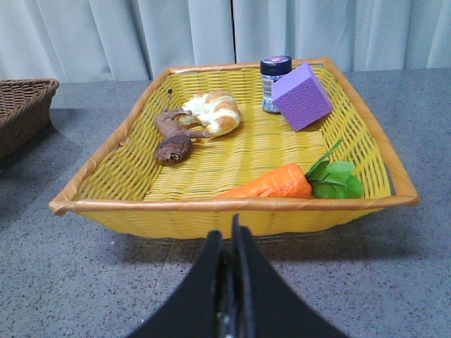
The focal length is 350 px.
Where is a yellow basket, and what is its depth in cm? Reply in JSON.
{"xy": [218, 167], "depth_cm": 43.8}
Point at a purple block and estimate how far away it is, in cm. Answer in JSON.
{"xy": [299, 95], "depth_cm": 45.9}
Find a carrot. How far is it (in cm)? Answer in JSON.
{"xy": [285, 181], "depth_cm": 32.5}
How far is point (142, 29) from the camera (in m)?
0.719
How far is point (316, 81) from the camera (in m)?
0.469
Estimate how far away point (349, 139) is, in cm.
39.4
